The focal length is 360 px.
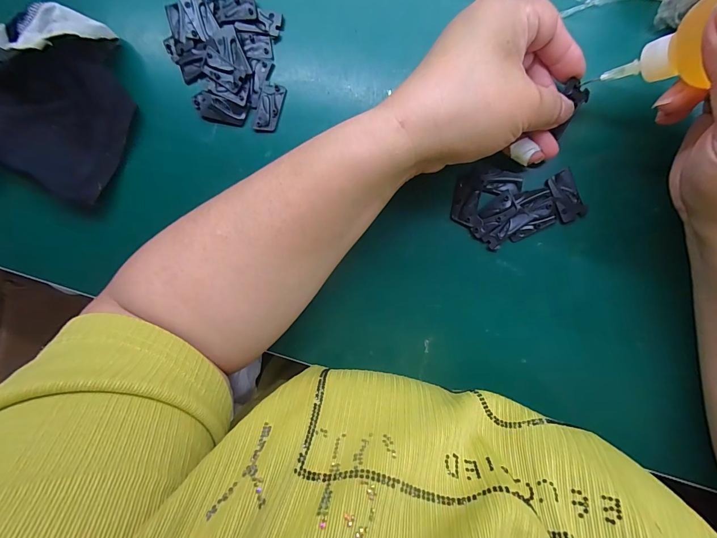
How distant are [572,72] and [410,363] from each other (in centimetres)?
21.9

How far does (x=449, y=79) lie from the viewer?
17.5 centimetres

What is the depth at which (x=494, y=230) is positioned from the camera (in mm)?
249

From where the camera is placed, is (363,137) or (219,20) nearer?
(363,137)

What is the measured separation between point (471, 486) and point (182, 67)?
0.326m

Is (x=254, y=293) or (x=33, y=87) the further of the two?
(x=33, y=87)

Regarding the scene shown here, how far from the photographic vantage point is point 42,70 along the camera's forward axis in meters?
0.244

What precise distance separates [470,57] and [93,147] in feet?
0.882

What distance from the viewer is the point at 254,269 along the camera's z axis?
0.201 meters

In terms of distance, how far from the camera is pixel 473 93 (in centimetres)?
17.5

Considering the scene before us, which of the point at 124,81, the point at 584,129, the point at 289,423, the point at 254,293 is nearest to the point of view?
the point at 289,423

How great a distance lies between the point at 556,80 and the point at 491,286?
0.452 feet

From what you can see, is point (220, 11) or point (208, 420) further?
point (220, 11)

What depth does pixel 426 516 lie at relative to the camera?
154mm

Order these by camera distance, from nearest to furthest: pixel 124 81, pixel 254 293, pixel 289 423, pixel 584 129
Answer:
pixel 289 423 → pixel 254 293 → pixel 584 129 → pixel 124 81

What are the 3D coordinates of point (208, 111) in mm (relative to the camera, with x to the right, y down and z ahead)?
(-111, -116, 264)

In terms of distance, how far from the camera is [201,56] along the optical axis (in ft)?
0.843

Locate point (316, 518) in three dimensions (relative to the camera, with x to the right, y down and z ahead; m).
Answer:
(-0.016, 0.097, 0.139)

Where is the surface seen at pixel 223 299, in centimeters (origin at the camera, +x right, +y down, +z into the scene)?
(-7.5, 1.7, 19.9)

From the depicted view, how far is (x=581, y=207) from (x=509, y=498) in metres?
0.188

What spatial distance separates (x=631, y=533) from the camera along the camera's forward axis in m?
0.151

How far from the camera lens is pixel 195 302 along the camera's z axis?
0.195m

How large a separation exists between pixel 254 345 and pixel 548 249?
0.213m
